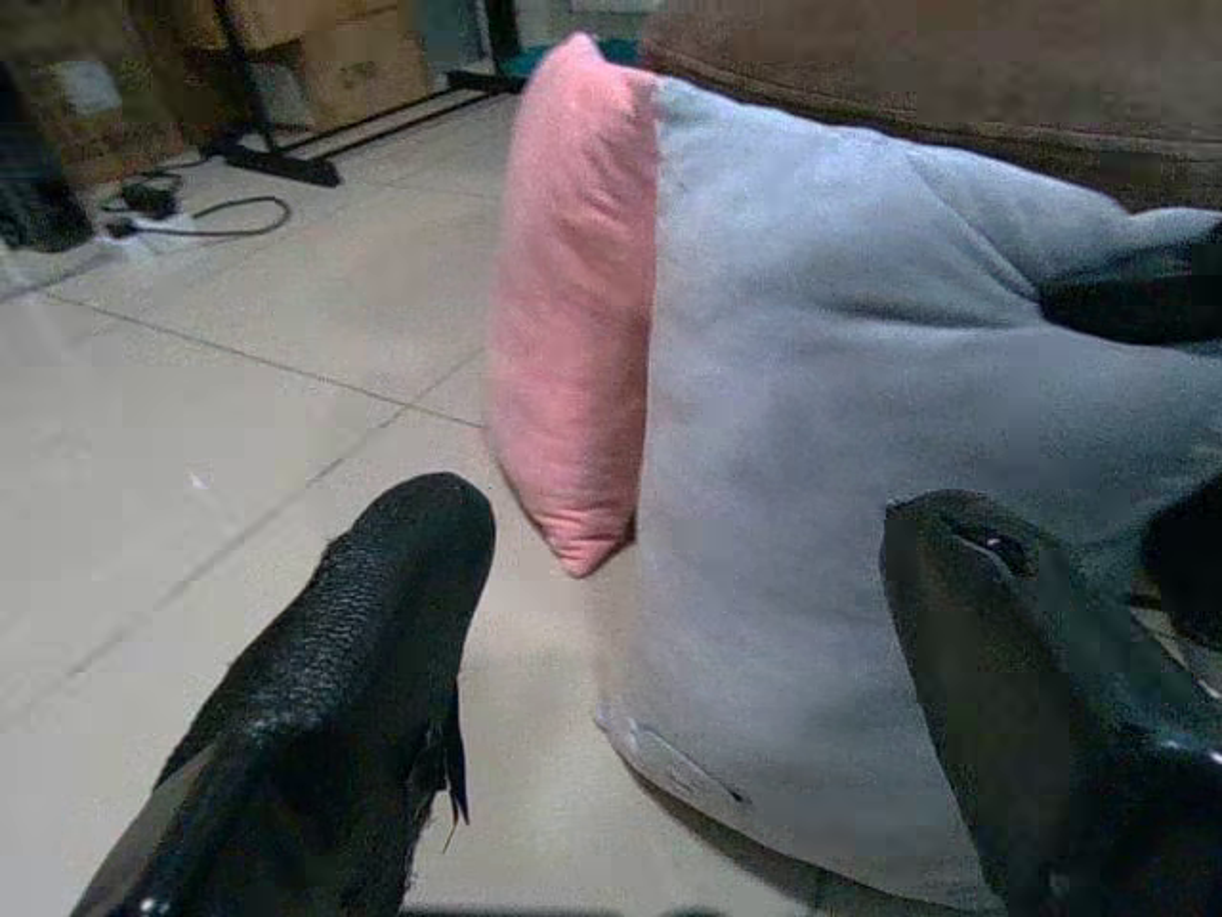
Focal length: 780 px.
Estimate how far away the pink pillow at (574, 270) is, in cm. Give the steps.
Physical span ≈ 39.0 cm
Edge pixels: (554, 551), (591, 40)
Apparent span = √((591 − 554)² + (551 − 40)²) = 512 px
Depth = focal length × physical span ÷ apparent span = 780 × 39.0 ÷ 512 = 59.4 cm
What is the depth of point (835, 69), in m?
0.435
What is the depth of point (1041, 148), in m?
0.379
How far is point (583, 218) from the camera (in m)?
0.513
